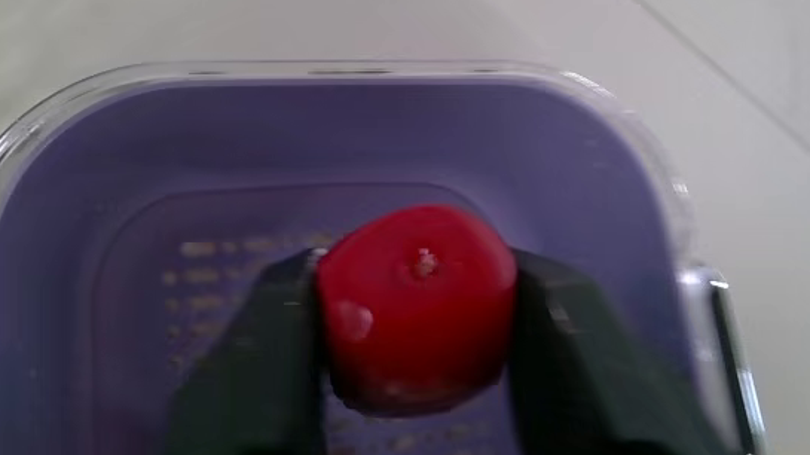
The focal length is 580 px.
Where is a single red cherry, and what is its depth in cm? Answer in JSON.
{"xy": [418, 305], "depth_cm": 7.6}
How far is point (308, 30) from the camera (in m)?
0.205
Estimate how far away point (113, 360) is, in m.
0.156
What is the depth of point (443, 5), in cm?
22.2
